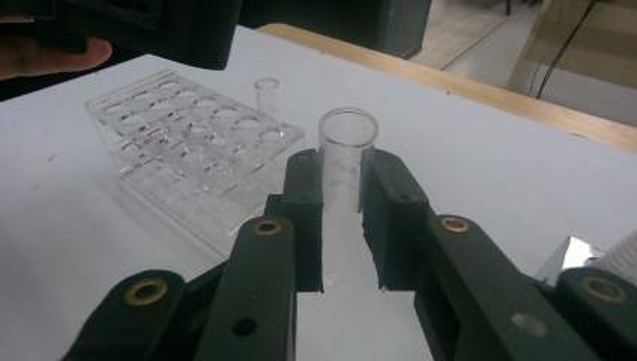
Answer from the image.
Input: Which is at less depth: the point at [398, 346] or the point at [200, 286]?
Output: The point at [200, 286]
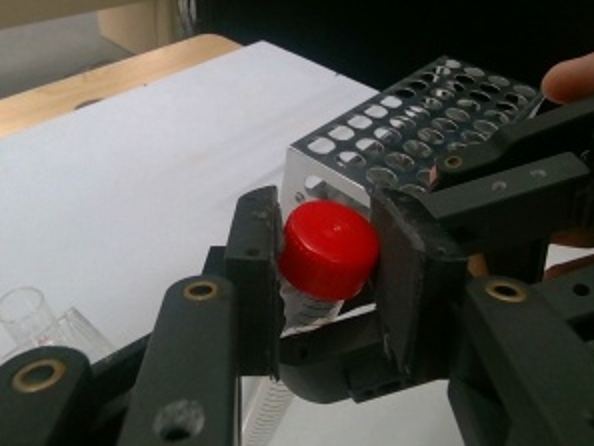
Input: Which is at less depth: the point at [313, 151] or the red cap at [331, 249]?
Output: The red cap at [331, 249]
